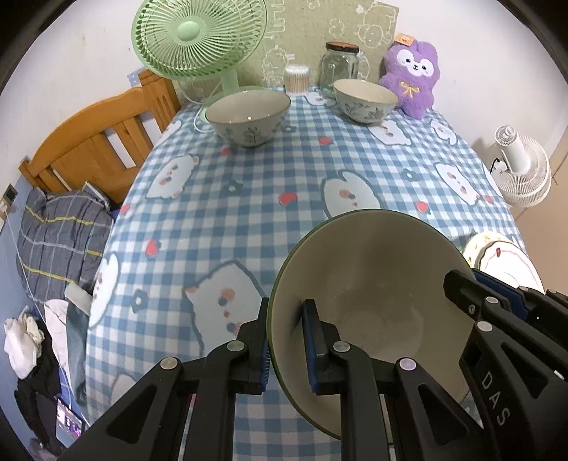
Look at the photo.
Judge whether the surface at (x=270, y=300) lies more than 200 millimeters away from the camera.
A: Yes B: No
B: No
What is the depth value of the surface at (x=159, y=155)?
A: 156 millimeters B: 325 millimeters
B: 325 millimeters
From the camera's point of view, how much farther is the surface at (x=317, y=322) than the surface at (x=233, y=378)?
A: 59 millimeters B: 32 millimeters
B: 32 millimeters
